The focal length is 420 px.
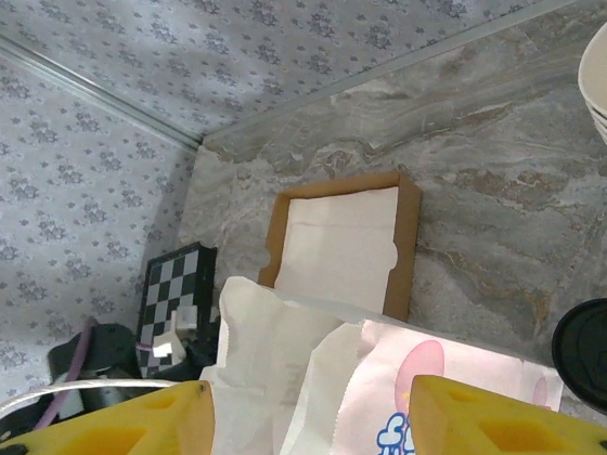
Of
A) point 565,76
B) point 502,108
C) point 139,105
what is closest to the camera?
point 565,76

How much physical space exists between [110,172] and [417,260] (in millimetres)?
680

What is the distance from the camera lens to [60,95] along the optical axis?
0.830 meters

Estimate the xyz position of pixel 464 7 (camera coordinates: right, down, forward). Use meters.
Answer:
(0.213, -0.292, 0.560)

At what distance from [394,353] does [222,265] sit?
2.018ft

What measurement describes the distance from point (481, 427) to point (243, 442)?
0.230 m

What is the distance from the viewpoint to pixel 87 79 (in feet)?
2.788

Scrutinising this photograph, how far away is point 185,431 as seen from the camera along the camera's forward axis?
0.074 meters

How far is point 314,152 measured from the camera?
2.312 feet

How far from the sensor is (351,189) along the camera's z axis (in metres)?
0.582

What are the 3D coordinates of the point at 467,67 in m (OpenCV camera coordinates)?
(0.215, -0.209, 0.554)

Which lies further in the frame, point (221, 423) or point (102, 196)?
point (102, 196)

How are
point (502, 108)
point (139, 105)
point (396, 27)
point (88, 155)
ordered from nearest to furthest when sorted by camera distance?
point (502, 108), point (396, 27), point (88, 155), point (139, 105)

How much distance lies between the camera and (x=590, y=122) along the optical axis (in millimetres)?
430

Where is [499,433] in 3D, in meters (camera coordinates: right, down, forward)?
(0.033, 0.035, 0.070)

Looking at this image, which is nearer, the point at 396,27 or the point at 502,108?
the point at 502,108

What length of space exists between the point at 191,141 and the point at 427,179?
0.657 m

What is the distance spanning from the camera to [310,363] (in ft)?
0.647

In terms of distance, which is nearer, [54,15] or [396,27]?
[396,27]

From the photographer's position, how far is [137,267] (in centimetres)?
91.3

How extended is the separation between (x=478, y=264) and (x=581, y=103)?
20.0 cm

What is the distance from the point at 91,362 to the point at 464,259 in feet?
1.261

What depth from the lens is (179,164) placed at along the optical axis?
1.015 meters
